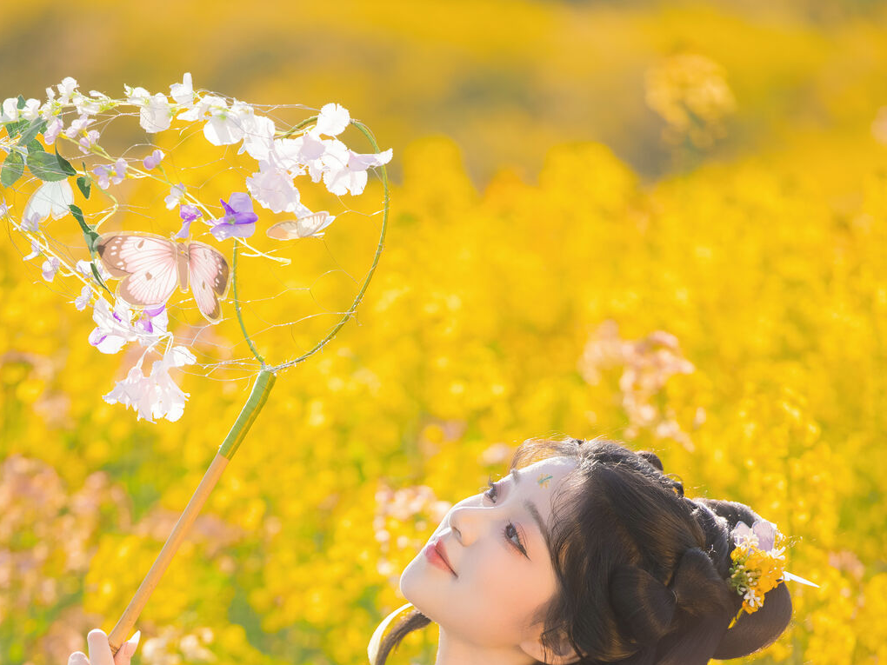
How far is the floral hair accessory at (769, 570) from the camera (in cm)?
682.0
